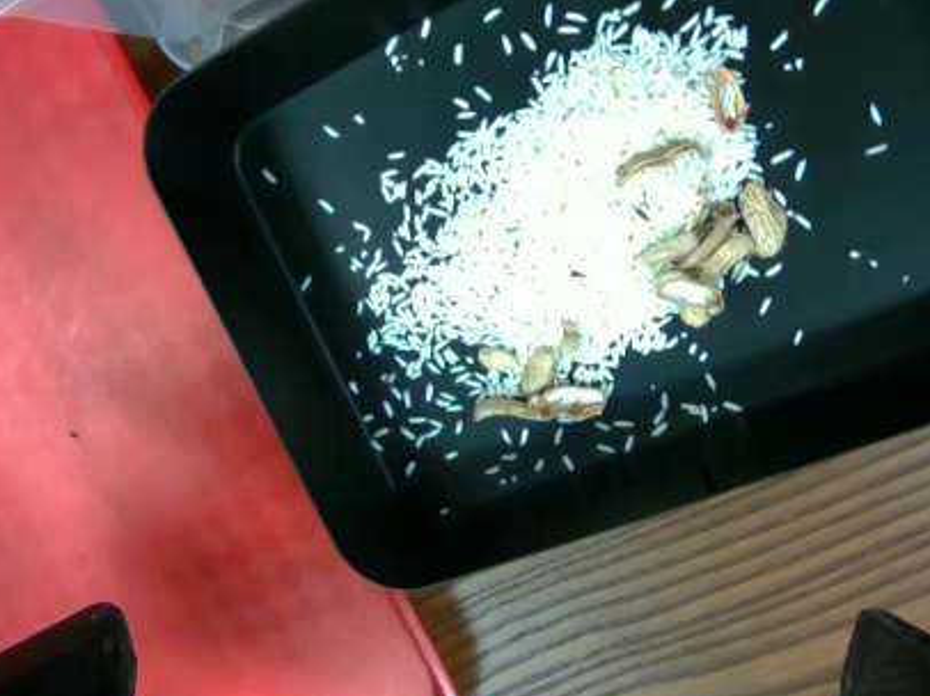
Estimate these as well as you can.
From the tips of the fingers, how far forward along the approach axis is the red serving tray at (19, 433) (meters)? Around 0.212 meters forward.
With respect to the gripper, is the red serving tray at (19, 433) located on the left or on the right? The red serving tray at (19, 433)? left.
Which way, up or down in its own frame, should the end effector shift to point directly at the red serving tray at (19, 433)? It's down.
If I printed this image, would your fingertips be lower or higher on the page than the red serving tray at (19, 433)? The fingertips are lower in the image.
